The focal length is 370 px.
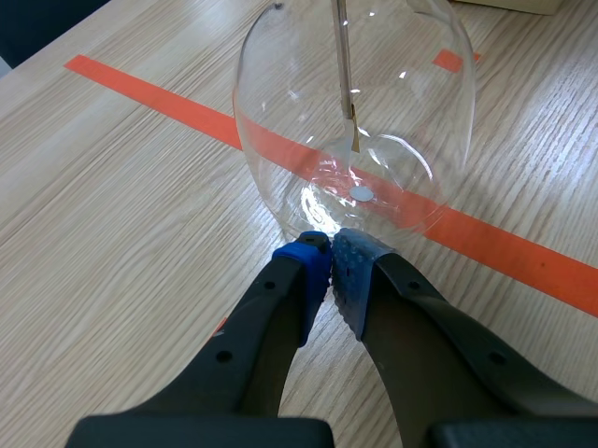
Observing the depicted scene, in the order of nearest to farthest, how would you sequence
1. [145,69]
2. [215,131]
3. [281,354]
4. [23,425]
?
[281,354] → [23,425] → [215,131] → [145,69]

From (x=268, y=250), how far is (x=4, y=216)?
0.20 m

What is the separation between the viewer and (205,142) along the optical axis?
0.783 feet

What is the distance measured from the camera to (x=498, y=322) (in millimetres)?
142

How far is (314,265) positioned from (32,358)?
0.17 meters

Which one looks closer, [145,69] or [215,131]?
[215,131]

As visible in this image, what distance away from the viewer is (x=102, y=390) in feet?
0.54

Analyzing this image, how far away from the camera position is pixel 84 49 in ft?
1.16

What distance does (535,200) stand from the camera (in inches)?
6.53

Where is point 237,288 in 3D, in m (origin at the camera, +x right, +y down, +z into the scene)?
(-0.031, 0.028, 0.176)

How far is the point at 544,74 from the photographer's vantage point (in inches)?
8.07

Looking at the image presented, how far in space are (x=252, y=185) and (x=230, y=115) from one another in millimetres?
68

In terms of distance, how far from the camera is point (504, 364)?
0.214 ft

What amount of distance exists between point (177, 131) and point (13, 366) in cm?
16.4

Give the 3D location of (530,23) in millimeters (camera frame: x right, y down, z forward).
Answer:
(145, -132, 230)

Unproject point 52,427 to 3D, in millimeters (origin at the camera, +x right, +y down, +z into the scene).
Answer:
(-110, 87, 161)

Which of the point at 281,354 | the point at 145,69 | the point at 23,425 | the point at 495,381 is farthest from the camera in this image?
the point at 145,69

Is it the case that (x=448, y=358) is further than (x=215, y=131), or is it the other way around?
(x=215, y=131)

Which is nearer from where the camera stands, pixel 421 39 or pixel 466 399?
pixel 466 399

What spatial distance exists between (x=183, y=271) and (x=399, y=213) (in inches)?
4.41

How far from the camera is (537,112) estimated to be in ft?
0.63

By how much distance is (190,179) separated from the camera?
22.3cm

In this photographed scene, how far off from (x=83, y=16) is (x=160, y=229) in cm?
36.1
